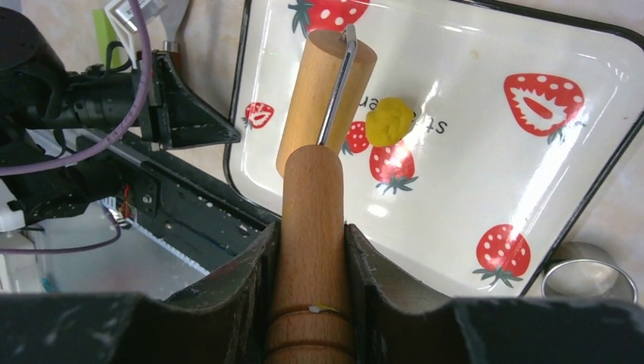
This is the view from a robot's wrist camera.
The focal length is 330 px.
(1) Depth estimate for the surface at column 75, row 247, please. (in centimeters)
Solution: 67.1 cm
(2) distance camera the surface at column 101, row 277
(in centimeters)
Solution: 66.7 cm
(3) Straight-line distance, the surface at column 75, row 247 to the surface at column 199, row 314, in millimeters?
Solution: 818 mm
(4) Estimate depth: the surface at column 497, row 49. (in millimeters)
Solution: 265 mm
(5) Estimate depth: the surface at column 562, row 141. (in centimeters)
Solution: 26.3 cm
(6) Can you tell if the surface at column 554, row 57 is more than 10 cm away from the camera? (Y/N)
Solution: Y
